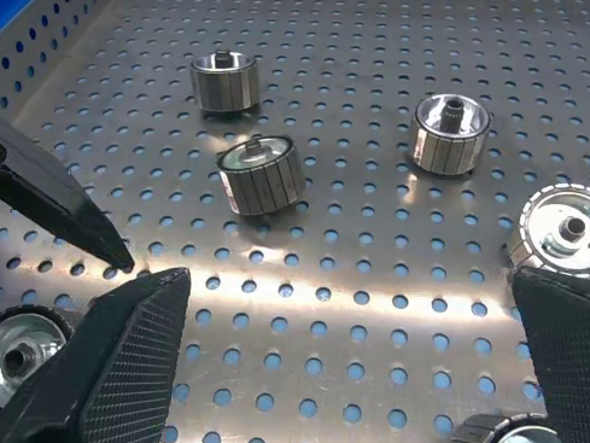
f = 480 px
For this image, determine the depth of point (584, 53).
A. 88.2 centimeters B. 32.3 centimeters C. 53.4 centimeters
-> B
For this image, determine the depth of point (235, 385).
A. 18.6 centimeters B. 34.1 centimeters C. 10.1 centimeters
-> A
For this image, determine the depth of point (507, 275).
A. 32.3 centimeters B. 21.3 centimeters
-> B
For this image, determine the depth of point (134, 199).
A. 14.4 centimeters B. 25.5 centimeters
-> B
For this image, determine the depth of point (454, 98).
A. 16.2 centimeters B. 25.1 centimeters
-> B
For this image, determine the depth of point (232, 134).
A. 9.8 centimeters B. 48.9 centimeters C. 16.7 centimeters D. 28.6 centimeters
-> D
